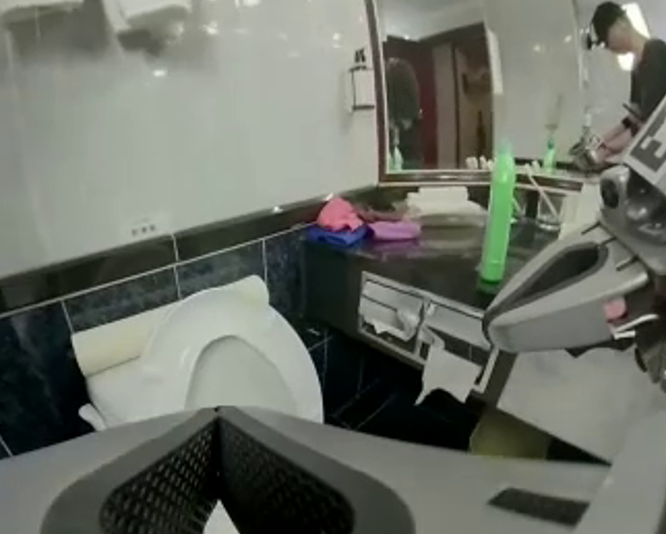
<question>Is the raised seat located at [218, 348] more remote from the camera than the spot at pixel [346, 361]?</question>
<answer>no</answer>
